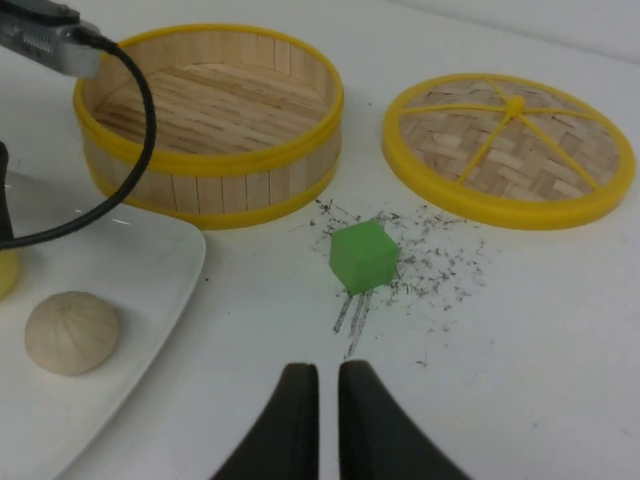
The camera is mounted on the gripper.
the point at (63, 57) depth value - 0.305 m
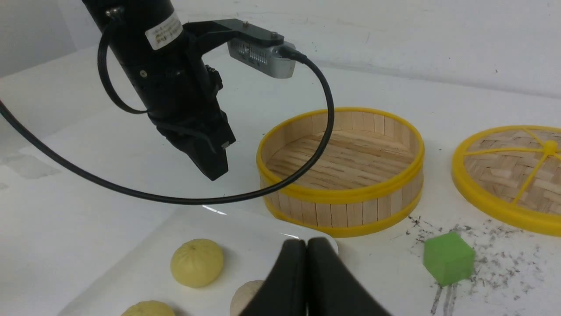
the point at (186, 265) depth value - 0.416 m
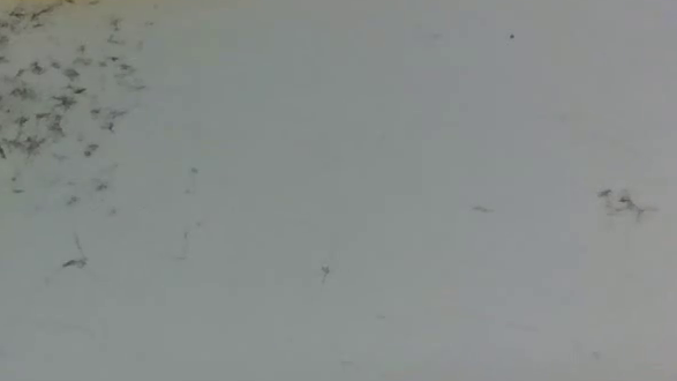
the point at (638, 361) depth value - 0.270 m
